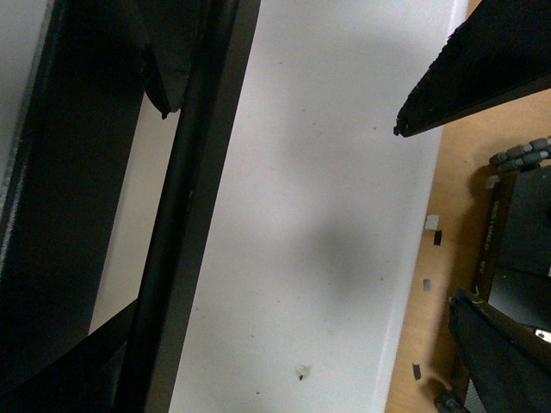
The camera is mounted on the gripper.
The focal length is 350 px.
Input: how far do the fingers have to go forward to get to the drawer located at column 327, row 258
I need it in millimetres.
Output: Estimated 103 millimetres.
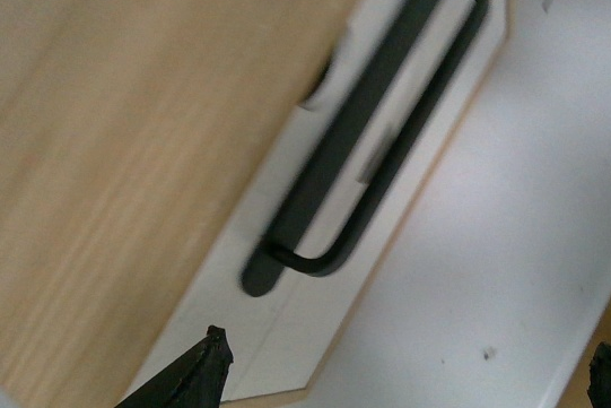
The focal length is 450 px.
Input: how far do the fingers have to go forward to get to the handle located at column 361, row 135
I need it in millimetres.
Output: Estimated 124 millimetres.
